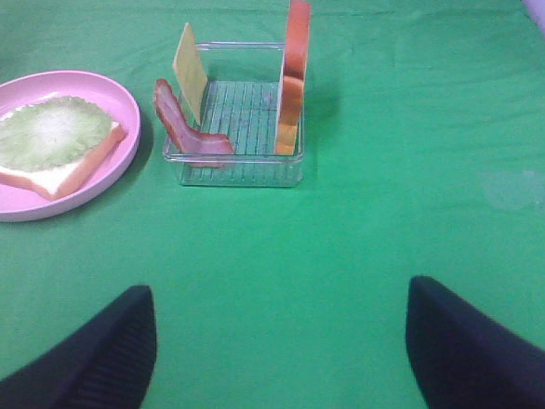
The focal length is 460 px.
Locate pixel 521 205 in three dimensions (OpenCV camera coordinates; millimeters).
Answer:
(238, 1, 448)

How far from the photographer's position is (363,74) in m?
0.586

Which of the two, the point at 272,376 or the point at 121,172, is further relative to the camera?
the point at 121,172

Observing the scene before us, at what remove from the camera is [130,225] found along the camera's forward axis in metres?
0.444

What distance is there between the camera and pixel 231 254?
0.421 meters

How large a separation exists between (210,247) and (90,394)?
345mm

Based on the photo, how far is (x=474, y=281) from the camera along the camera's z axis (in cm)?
39.8

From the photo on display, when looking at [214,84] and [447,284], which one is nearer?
[447,284]

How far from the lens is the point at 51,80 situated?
0.547m

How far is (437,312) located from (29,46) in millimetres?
692

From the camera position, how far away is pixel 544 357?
3.18 inches

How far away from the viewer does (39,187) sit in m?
0.450

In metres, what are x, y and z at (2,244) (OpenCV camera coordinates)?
(-0.248, 0.036, 0.433)

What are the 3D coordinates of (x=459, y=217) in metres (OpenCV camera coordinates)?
(0.177, 0.013, 0.441)

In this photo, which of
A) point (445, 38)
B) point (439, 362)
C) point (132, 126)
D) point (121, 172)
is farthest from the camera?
point (445, 38)

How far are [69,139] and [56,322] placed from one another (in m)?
0.189

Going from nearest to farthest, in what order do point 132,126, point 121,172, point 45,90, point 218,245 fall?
point 218,245 → point 121,172 → point 132,126 → point 45,90

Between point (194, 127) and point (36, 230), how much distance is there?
19.3 cm

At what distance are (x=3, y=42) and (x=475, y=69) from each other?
24.93 inches

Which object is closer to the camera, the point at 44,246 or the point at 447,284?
the point at 447,284

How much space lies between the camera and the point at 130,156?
0.472m

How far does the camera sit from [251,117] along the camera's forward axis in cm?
53.7

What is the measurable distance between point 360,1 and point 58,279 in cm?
57.0
